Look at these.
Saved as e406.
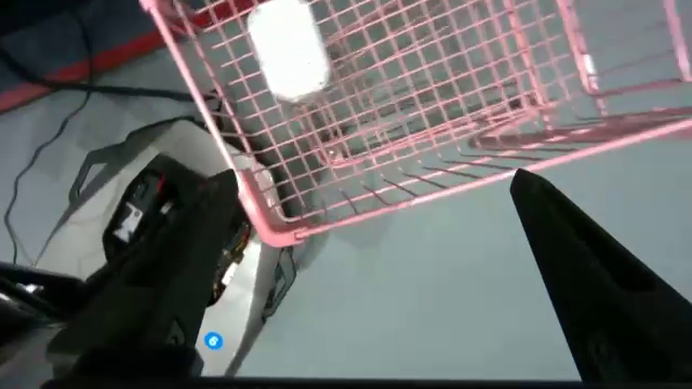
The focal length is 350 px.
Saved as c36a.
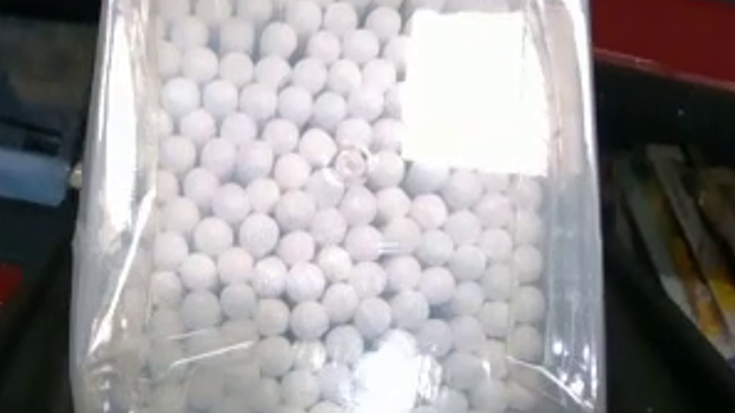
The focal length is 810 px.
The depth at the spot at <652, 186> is 905 millimetres.
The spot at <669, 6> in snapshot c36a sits 417 millimetres from the camera.
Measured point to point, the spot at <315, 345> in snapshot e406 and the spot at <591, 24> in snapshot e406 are 1232 millimetres apart.
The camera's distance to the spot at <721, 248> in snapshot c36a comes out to 889 millimetres.
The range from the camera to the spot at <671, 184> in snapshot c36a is 912 millimetres.
